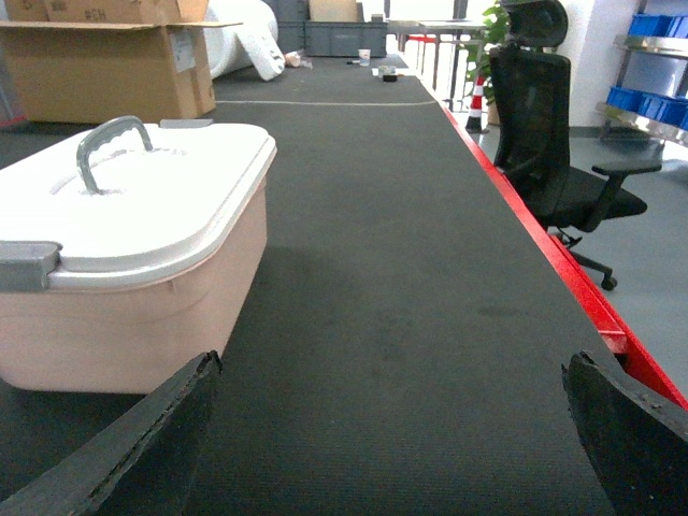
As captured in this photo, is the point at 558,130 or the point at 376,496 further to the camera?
the point at 558,130

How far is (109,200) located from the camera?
33.4 cm

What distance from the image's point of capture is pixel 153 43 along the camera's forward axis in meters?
1.076

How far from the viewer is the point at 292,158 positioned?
953mm

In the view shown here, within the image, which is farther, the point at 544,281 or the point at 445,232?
the point at 445,232

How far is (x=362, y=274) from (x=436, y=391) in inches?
7.98

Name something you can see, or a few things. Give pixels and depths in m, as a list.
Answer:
- black office chair (547, 139): 1.543 m
- box (118, 313): 0.290 m

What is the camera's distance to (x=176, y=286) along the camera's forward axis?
29.2 cm

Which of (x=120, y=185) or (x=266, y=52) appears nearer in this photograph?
(x=120, y=185)

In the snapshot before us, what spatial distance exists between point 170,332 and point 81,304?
0.197 feet

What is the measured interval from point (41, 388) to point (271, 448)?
0.655ft

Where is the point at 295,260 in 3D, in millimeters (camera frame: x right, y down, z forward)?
(-75, -10, 573)

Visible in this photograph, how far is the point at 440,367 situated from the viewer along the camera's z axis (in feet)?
1.334

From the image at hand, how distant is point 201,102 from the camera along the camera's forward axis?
1.293 m

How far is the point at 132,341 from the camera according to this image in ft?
1.020

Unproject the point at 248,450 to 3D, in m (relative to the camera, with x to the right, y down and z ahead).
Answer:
(-0.080, 0.143, 0.336)

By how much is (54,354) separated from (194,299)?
0.117m

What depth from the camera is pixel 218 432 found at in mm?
347
